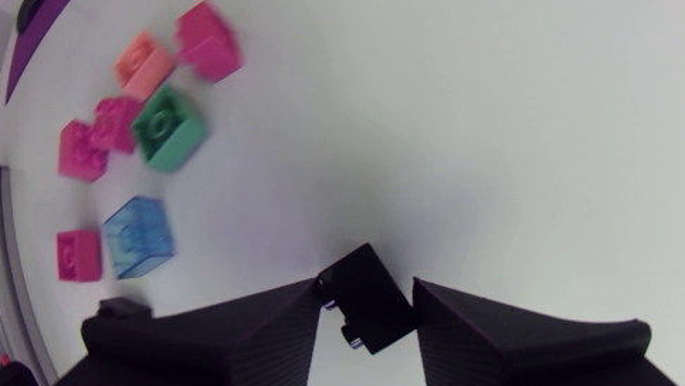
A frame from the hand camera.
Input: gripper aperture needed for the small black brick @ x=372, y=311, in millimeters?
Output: approximately 19 mm
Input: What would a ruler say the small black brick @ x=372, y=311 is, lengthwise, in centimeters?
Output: approximately 3.1 cm
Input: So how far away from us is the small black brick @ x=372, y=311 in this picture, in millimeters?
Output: approximately 98 mm
